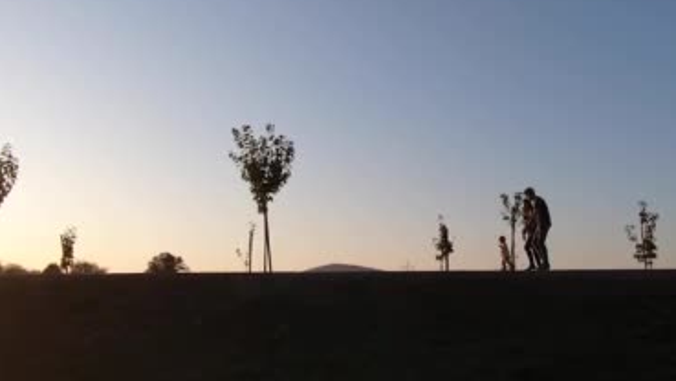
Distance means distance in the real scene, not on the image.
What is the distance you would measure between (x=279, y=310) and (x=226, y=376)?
9.14ft

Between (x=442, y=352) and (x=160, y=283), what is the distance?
5.04m

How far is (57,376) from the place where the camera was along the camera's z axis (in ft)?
36.4

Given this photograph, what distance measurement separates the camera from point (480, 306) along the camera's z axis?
527 inches

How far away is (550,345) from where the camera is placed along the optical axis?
37.8ft

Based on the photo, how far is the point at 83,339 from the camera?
12.4m

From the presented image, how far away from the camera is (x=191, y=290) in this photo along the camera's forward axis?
46.7 feet

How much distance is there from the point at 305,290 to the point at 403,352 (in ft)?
10.8

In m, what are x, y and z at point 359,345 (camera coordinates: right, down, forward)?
(0.26, 1.82, 11.64)

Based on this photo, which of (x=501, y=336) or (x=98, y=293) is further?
(x=98, y=293)

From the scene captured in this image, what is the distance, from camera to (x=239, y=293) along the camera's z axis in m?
14.2

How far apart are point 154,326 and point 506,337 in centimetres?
445

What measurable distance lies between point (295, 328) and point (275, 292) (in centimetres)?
181

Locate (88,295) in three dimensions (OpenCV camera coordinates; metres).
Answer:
(-3.51, 1.49, 14.27)

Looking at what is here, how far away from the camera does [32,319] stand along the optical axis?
44.3ft

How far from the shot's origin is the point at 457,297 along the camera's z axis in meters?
13.9

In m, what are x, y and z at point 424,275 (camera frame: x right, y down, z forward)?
(1.32, 1.31, 15.18)

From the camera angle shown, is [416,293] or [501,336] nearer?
[501,336]

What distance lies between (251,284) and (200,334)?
7.01 ft

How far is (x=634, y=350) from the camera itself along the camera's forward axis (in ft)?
36.9

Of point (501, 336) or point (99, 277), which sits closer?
point (501, 336)
